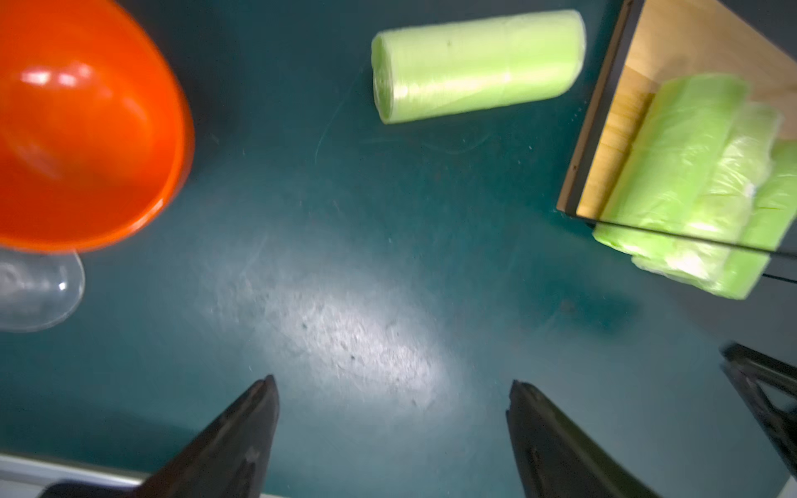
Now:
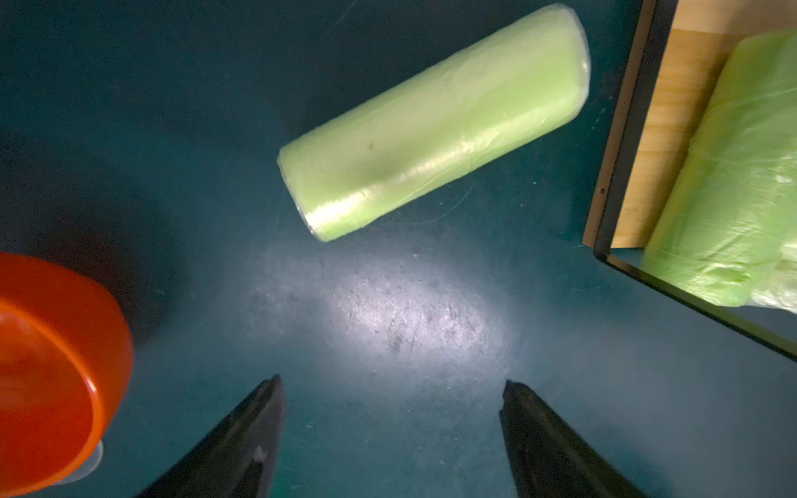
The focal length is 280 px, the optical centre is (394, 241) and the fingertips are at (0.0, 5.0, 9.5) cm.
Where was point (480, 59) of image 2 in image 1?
[524, 18]
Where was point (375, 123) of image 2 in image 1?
[453, 32]
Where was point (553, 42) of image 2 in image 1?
[569, 25]
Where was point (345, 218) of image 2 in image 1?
[416, 100]
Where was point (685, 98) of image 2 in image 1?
[629, 114]
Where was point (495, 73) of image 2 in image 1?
[532, 31]
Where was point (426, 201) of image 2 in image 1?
[456, 137]
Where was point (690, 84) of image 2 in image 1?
[633, 106]
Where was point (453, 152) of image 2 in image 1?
[498, 77]
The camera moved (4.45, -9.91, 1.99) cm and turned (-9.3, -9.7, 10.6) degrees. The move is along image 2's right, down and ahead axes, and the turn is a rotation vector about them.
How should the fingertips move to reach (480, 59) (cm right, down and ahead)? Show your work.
Match in image 1: (524, 18)
Lens distortion: small
With the camera's turn undone = (524, 18) rotated by (9.3, 9.7, -10.6) degrees = (555, -131)
Disparity in y = -131 - 59 = -190 px
Pixels from centre = -131 - 241 = -372 px
Depth = (focal length * move down - pixels from centre * move ahead) / disparity = (280 * (-9.91) - (-372) * 1.99) / (-190) = (-2774.8 - (-740.28)) / (-190) = -2034.52 / (-190) = 10.7 cm
Right of the camera ≈ 3.3 cm
Down from the camera ≈ -6.5 cm
Offset = (right, down, depth) - fingertips = (3.3, -6.5, 10.7) - (0.0, 5.0, 9.5) = (3.3, -11.5, 1.2) cm
Between the fingers? no
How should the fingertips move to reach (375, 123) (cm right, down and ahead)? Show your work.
Match in image 1: (453, 32)
Lens distortion: small
With the camera's turn undone = (453, 32) rotated by (9.3, 9.7, -10.6) degrees = (465, -76)
Disparity in y = -76 - 123 = -199 px
Pixels from centre = -76 - 241 = -317 px
Depth = (focal length * move down - pixels from centre * move ahead) / disparity = (280 * (-9.91) - (-317) * 1.99) / (-199) = (-2774.8 - (-630.83)) / (-199) = -2143.97 / (-199) = 10.8 cm
Right of the camera ≈ -0.7 cm
Down from the camera ≈ -4.2 cm
Offset = (right, down, depth) - fingertips = (-0.7, -4.2, 10.8) - (0.0, 5.0, 9.5) = (-0.7, -9.2, 1.3) cm
Between the fingers? no
